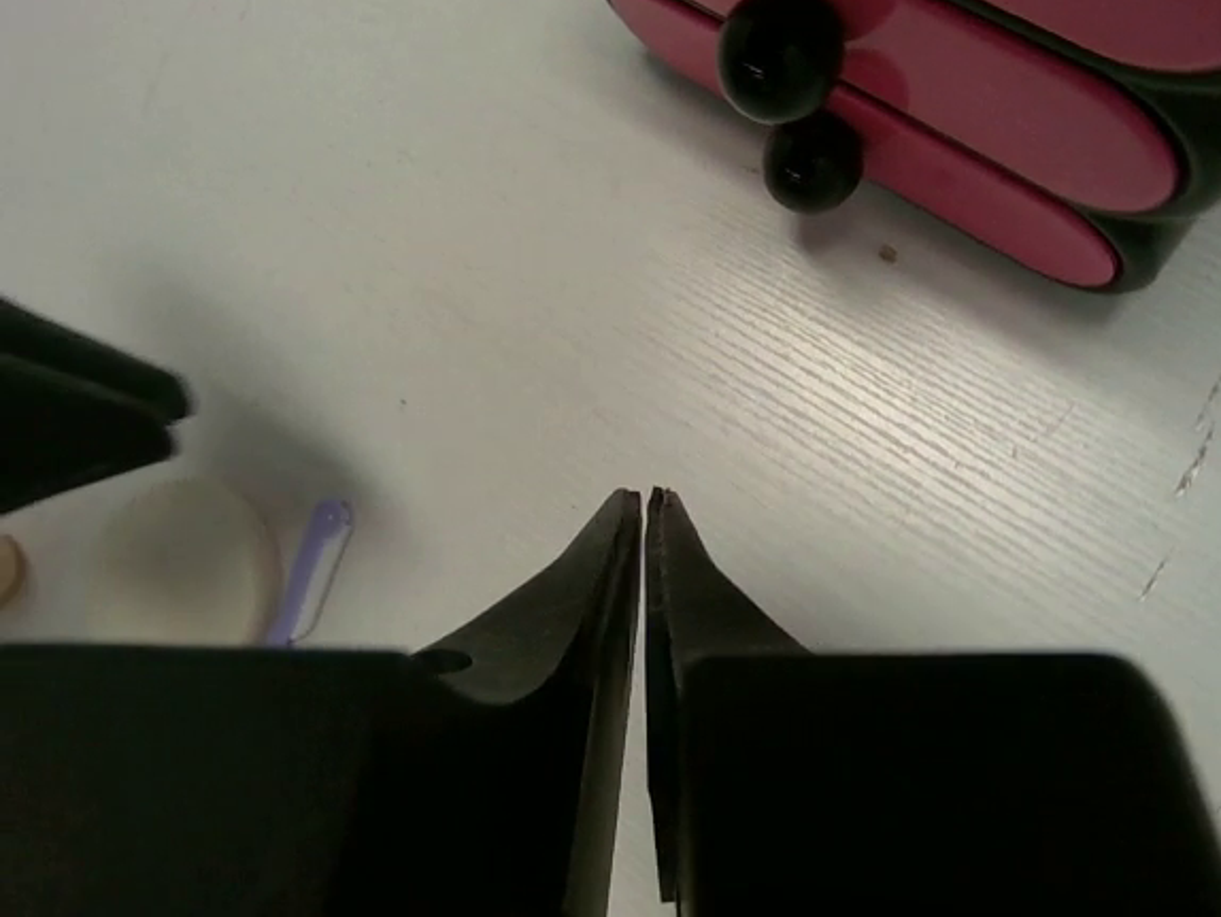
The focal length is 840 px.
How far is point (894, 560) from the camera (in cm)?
26.1
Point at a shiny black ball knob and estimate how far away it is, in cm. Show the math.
Position in the image: (781, 35)
Edges: (721, 43), (839, 66)
Apparent size = √((839 - 721)² + (66 - 43)²) = 120 px
Real size ≈ 2.8 cm
Depth = focal length × real size / apparent size = 840 × 2.8 / 120 = 19.6 cm
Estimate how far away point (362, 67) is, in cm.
34.9
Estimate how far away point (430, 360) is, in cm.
31.9
